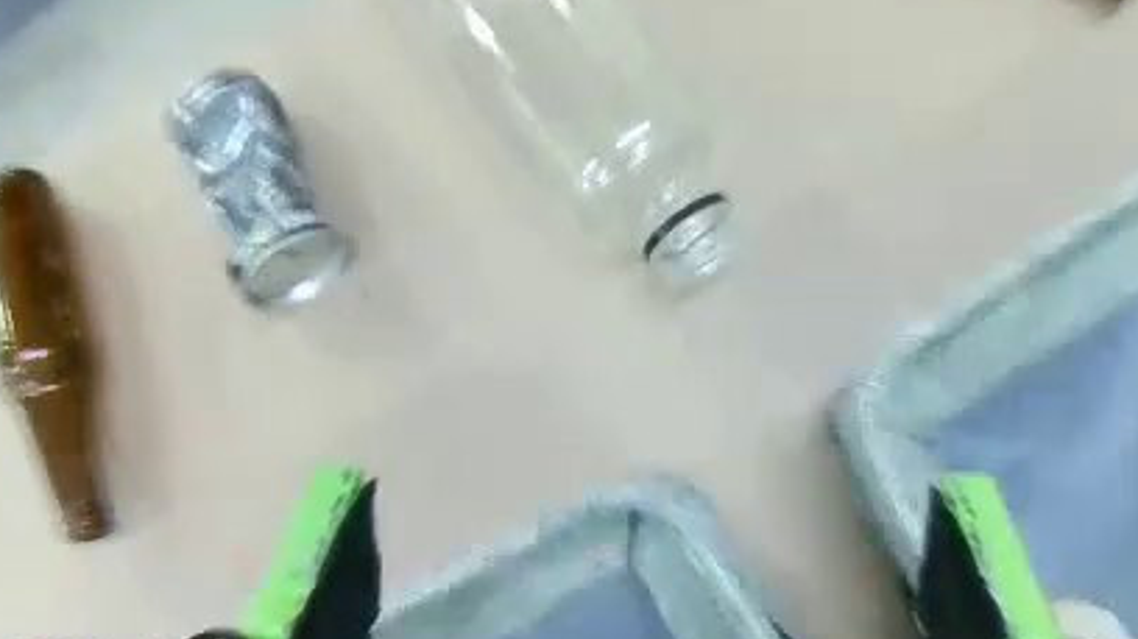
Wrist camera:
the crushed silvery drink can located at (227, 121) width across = 4 centimeters
